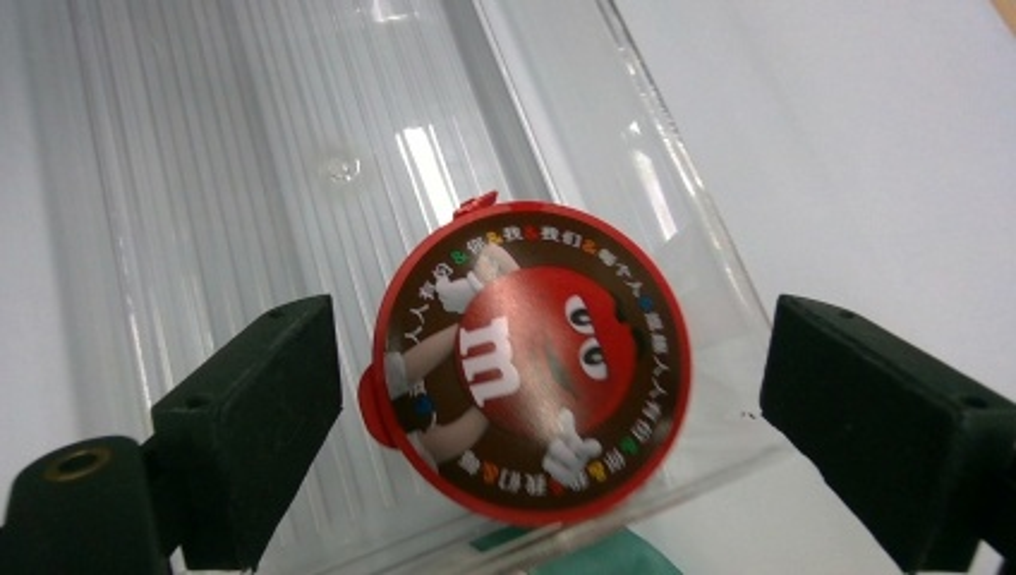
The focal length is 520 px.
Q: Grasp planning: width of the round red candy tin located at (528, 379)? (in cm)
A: Roughly 6.2 centimetres
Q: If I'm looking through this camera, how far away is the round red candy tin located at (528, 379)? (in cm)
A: Roughly 9.7 centimetres
